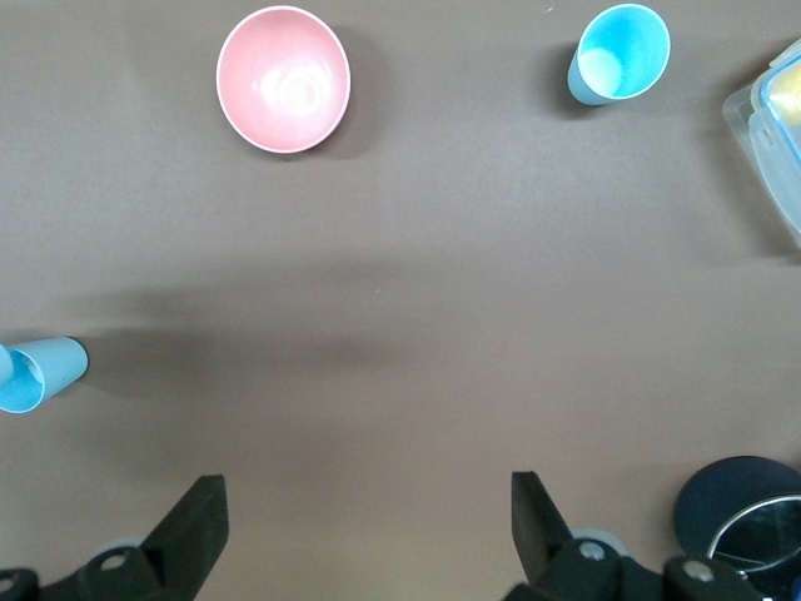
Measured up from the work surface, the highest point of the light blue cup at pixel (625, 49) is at 7 cm.
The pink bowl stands 4 cm high.
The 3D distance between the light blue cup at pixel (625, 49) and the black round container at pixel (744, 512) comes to 47 cm.
